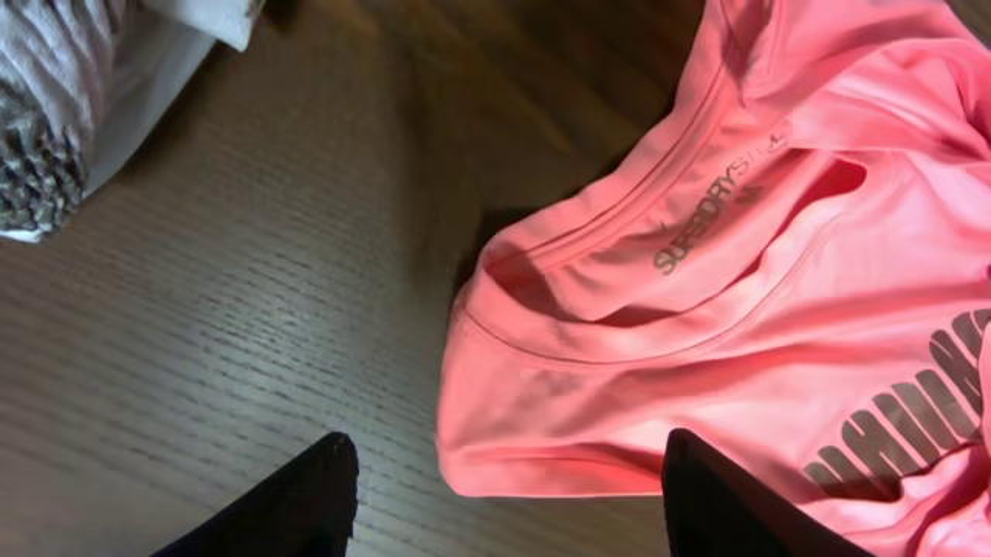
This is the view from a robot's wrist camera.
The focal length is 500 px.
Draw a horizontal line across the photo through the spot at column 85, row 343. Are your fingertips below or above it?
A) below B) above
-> A
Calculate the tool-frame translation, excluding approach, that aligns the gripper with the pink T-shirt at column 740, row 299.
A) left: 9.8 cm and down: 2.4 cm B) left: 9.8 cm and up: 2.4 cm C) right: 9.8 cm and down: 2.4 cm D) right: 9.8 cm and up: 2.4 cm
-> C
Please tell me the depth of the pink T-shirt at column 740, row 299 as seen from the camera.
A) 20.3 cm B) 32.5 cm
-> A
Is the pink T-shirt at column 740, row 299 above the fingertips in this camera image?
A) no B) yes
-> B
